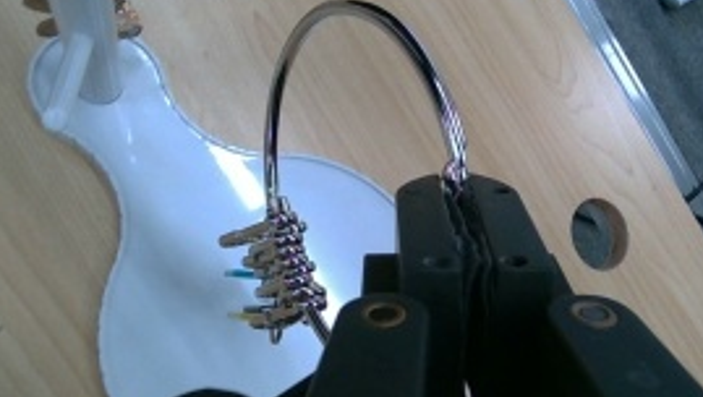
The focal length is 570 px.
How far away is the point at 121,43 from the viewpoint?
11.26 inches

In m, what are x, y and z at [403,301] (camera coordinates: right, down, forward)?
(0.007, 0.014, 0.075)

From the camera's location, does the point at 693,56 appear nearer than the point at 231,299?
No

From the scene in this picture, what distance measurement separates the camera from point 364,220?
12.21 inches

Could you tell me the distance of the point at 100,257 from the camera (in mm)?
277

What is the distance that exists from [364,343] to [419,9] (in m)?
0.32

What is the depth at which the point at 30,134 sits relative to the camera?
0.28 metres

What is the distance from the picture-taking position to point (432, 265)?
82mm

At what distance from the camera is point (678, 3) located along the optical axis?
4.234ft

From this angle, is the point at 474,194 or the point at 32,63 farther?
the point at 32,63

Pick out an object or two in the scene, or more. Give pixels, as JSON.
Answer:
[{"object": "large metal key ring", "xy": [356, 84]}, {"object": "keys", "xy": [278, 275]}]

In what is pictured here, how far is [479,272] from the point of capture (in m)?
0.09

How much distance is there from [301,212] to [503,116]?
153mm

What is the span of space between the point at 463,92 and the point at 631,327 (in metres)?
0.31

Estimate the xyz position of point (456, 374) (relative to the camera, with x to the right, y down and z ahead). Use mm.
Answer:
(15, 25, 80)

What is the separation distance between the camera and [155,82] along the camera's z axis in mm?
289

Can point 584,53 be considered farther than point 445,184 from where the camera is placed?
Yes

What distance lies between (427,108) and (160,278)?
0.587 ft
